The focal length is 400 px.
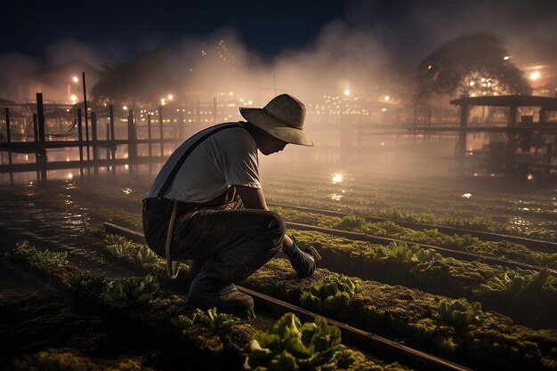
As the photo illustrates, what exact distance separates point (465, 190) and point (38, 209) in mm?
13200

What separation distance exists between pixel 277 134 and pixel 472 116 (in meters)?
54.7

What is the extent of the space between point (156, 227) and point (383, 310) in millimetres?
2334

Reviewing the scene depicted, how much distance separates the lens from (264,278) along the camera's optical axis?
15.9 ft

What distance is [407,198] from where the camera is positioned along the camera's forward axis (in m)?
12.2

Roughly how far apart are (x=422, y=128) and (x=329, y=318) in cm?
2524

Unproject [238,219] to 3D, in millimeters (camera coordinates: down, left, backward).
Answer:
(295, 346, -3469)

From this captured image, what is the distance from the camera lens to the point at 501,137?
114 ft

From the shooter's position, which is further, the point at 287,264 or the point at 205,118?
the point at 205,118

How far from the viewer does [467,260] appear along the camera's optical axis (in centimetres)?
570

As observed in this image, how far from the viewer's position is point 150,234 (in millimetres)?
3660

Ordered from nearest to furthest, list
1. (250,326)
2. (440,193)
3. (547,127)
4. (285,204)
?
(250,326) < (285,204) < (440,193) < (547,127)

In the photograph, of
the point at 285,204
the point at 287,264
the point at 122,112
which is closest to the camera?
the point at 287,264

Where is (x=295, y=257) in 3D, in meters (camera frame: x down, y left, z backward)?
(0.78, -0.19, -4.31)

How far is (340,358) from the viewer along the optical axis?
298 cm

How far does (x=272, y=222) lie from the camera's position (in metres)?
3.50

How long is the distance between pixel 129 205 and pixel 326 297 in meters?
8.16

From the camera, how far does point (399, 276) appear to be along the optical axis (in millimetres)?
5273

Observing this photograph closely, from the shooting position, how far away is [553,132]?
20.2 m

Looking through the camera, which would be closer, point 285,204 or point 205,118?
point 285,204

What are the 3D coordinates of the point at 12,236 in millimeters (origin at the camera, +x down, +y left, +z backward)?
(964, 5046, -7547)

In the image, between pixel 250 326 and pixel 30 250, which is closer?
pixel 250 326

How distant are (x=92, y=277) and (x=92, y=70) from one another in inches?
3407
